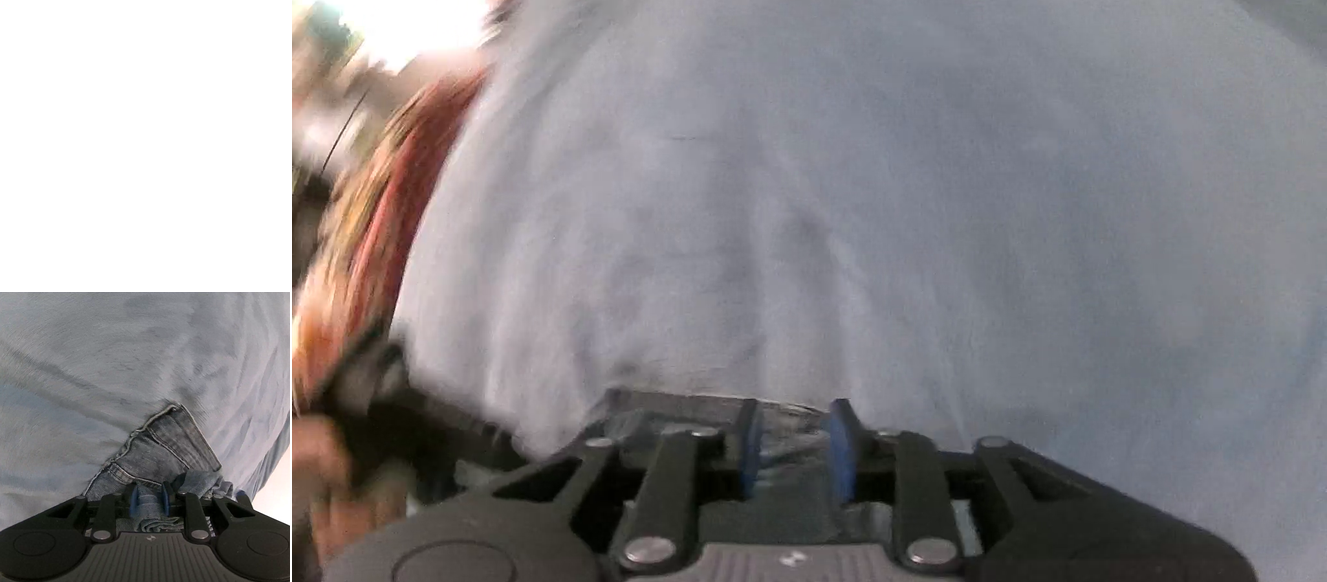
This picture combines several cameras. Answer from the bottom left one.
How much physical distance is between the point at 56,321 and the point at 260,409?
0.308m

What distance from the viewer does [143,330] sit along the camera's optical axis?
10.7cm

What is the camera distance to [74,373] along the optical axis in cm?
10.0

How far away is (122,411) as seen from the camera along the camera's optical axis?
0.132 meters

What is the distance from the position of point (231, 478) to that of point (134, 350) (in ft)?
1.081

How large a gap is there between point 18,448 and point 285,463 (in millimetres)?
1159

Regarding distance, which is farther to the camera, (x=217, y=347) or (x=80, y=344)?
(x=217, y=347)

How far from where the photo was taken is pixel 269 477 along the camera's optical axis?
31.25 inches

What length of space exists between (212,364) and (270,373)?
157 mm

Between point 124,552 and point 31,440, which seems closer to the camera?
point 124,552

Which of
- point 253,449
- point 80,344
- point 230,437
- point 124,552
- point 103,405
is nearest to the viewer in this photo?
point 124,552

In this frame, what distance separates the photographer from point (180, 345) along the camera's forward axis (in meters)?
0.125

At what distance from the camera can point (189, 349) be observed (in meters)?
0.131

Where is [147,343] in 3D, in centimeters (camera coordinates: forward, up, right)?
(11.3, 7.1, 0.1)

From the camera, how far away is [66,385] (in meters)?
0.101

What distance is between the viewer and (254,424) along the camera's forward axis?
0.839ft

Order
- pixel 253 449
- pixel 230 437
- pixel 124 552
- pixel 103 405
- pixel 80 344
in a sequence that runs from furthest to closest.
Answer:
1. pixel 253 449
2. pixel 230 437
3. pixel 103 405
4. pixel 80 344
5. pixel 124 552

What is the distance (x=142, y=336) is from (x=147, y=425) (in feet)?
0.250

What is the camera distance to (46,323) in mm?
74

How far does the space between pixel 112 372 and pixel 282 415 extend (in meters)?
0.420

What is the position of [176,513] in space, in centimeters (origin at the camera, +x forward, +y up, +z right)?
(9.4, -4.7, 1.9)

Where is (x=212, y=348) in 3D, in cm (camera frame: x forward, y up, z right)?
(14.0, 8.9, 6.6)

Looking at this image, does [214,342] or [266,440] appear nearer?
[214,342]
